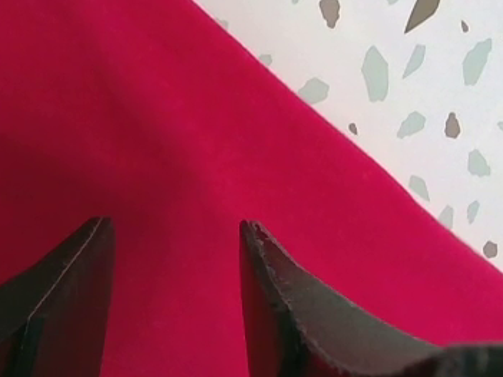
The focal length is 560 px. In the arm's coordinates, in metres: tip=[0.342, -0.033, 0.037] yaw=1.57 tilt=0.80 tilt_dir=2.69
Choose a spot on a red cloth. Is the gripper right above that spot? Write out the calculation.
Red cloth: pixel (3, 80)
Where the gripper would land: (143, 208)
Gap right in the picture: about -0.040 m
Gap up in the picture: about 0.039 m
Picture right, in the arm's axes = (cos(yaw), sin(yaw)) = (cos(1.57), sin(1.57)) = (0.001, 1.000)
Picture up, in the arm's axes = (-sin(yaw), cos(yaw)) = (-1.000, 0.001)
Move = gap right * picture right + gap up * picture up = -0.040 * (0.001, 1.000) + 0.039 * (-1.000, 0.001) = (-0.039, -0.040) m
Target = tip + move = (0.342, -0.033) + (-0.039, -0.040) = (0.303, -0.073) m
Length of the move = sqrt((-0.039)^2 + (-0.040)^2) = 0.056 m
Lined up (within 0.02 m)? 0.056 >= 0.02, so no
